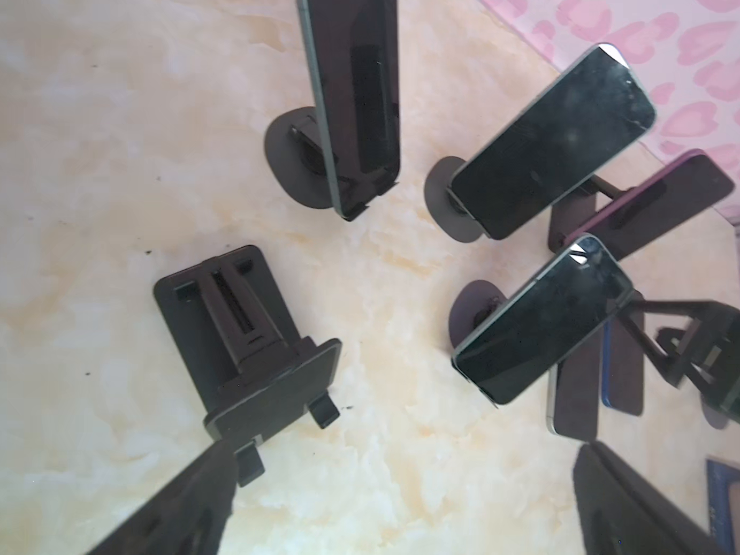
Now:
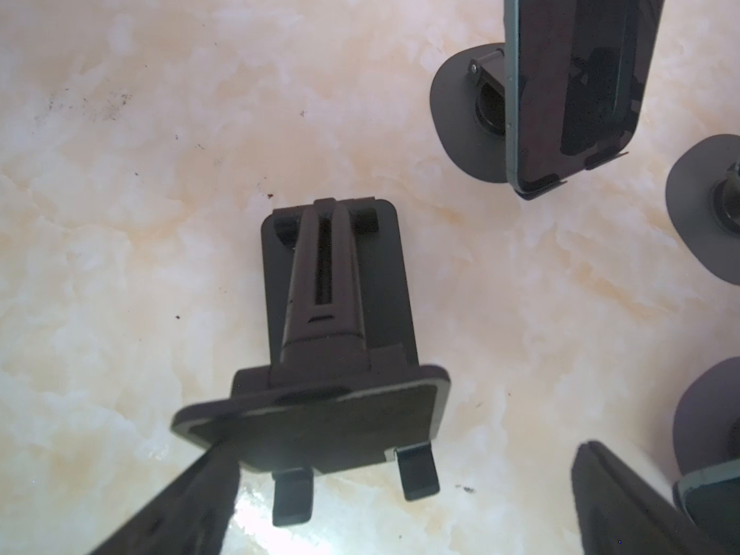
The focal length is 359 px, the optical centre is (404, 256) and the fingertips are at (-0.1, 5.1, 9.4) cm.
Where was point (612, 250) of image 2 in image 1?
[402, 238]
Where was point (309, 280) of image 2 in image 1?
[230, 319]
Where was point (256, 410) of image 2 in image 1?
[249, 396]
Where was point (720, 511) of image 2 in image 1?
[471, 361]
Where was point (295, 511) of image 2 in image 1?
[251, 471]
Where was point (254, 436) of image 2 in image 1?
[244, 418]
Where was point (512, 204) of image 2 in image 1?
[339, 222]
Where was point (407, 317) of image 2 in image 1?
[288, 315]
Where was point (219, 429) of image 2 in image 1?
[228, 417]
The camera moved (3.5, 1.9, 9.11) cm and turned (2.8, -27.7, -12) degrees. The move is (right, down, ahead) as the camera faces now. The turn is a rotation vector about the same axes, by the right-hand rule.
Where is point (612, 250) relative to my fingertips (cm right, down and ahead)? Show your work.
Match in image 1: (402, 238)
Lens distortion: small
With the camera's turn undone = (402, 238) rotated by (-2.8, 27.7, 12) degrees = (591, 275)
Shift in y = 275 - 250 = 25 px
Pixels from centre = 275 - 256 = 19 px
Depth = (focal length * move down - pixels from centre * move ahead) / shift = (359 * 1.9 - 19 * 9.11) / 25 = (682.1 - 173.09) / 25 = 509.01 / 25 = 20.4 cm
Right of the camera = (x - centre x) * depth / focal length = (612 - 404) * 20.4 / 359 = 11.8 cm
Down from the camera = (y - centre y) * depth / focal length = (250 - 256) * 20.4 / 359 = -0.3 cm
From the fingertips = (right, down, depth) - fingertips = (11.8, -0.3, 20.4) - (-0.1, 5.1, 9.4) = (11.9, -5.4, 11.0) cm
Would closing now pinch that exact spot? no
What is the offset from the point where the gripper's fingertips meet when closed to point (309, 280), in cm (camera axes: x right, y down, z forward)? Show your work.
Match in image 1: (230, 319)
Lens distortion: small
With the camera's turn undone = (230, 319) rotated by (-2.8, 27.7, 12) degrees = (404, 313)
Shift in x = 404 - 309 = 95 px
Pixels from centre = 404 - 404 = 0 px
Depth = (focal length * move right - pixels from centre * move ahead) / shift = (359 * 3.5 - 0 * 9.11) / 95 = (1256.5 - 0) / 95 = 1256.5 / 95 = 13.2 cm
Right of the camera = (x - centre x) * depth / focal length = (309 - 404) * 13.2 / 359 = -3.5 cm
Down from the camera = (y - centre y) * depth / focal length = (280 - 256) * 13.2 / 359 = 0.9 cm
From the fingertips = (right, down, depth) - fingertips = (-3.5, 0.9, 13.2) - (-0.1, 5.1, 9.4) = (-3.4, -4.2, 3.8) cm
Would closing now pinch that exact spot? no
